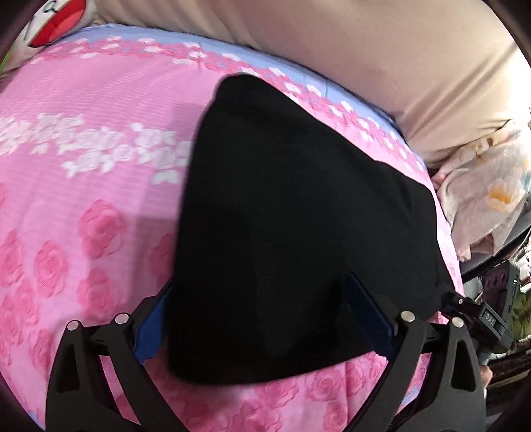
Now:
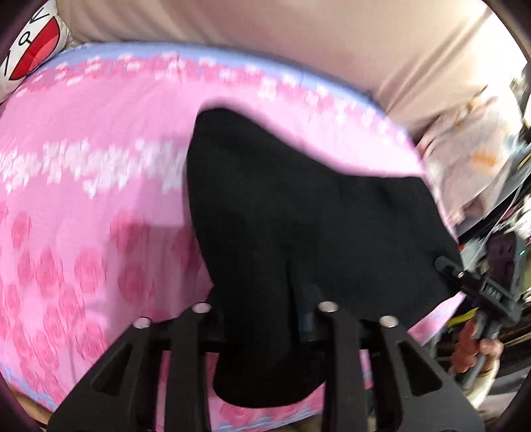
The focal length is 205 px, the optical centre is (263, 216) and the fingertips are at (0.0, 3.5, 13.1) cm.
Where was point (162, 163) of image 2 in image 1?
[159, 149]
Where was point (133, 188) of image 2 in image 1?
[120, 172]
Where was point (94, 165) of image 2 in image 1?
[83, 142]
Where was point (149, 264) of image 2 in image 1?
[124, 259]
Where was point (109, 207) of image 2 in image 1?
[88, 192]
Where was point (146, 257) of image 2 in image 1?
[123, 251]
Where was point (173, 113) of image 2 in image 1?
[184, 99]
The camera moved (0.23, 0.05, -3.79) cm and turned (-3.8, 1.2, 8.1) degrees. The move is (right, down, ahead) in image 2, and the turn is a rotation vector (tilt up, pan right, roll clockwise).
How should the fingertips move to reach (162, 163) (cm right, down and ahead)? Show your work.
In image 1: (159, 149)
Lens distortion: too large to triangulate
Depth: about 18.8 cm
Right of the camera: about -10.4 cm
Down from the camera: about -5.4 cm
From the fingertips = (right, down, depth) - fingertips = (-10.4, -5.4, 18.8) - (0.0, 3.5, 13.1) = (-10.4, -8.9, 5.7) cm
Between the fingers? no
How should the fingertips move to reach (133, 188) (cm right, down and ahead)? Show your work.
In image 1: (120, 172)
Lens distortion: too large to triangulate
Depth: about 16.4 cm
Right of the camera: about -12.2 cm
Down from the camera: about -2.6 cm
From the fingertips = (right, down, depth) - fingertips = (-12.2, -2.6, 16.4) - (0.0, 3.5, 13.1) = (-12.2, -6.1, 3.3) cm
Between the fingers? no
